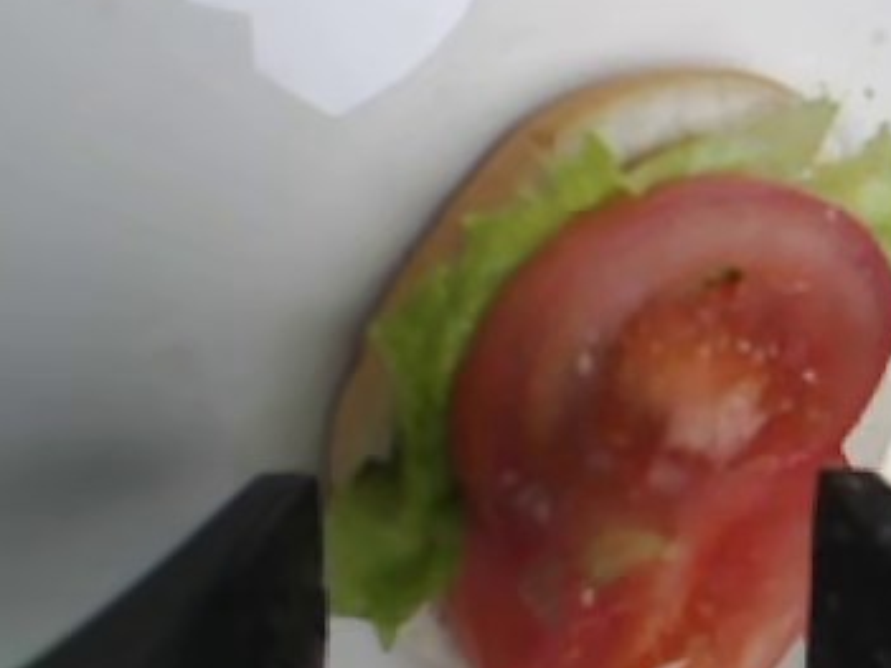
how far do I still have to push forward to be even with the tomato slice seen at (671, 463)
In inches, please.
Approx. 1.0 inches.
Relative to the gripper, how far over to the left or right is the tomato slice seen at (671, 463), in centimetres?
From here, 1.2 centimetres right.
